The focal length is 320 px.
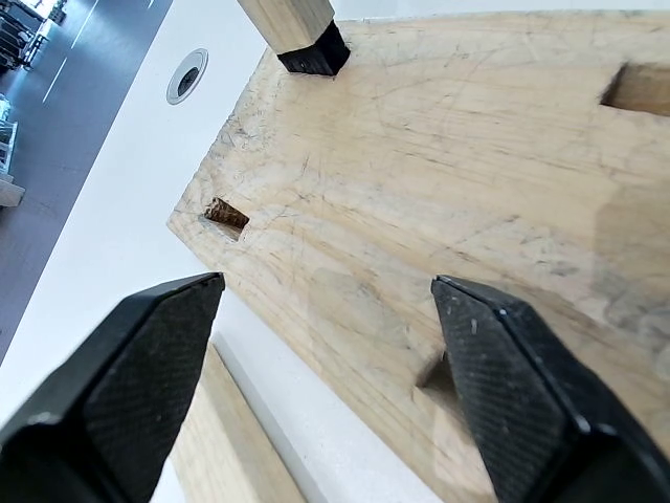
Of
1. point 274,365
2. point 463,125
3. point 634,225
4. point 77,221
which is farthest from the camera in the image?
point 77,221

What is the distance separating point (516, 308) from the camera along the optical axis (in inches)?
2.64

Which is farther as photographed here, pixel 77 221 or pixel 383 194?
pixel 77 221

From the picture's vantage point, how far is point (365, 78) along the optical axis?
144mm

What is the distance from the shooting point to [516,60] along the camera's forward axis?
108 millimetres

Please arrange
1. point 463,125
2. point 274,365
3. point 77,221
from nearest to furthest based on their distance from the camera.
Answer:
point 463,125 → point 274,365 → point 77,221

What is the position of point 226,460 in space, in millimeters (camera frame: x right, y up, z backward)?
(-44, -78, -128)

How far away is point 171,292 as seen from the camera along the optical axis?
0.243 ft

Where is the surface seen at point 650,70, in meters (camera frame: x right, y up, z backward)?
(0.089, 0.055, -0.087)

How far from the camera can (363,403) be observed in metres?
0.10

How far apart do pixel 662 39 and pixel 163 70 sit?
1.387 feet

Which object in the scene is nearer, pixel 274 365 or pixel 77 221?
pixel 274 365

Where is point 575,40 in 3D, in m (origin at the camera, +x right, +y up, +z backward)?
(0.076, 0.072, -0.099)

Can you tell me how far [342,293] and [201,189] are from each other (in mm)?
128

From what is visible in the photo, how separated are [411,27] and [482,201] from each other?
9.1cm

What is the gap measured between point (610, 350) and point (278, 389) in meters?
0.12

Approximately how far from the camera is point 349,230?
0.412ft

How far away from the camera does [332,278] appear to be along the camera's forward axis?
0.403 feet

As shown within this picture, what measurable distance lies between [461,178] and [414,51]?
6.6 centimetres

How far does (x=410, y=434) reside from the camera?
3.67 inches

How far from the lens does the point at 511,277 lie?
0.09 metres

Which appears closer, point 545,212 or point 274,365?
point 545,212

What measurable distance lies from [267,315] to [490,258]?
88 mm
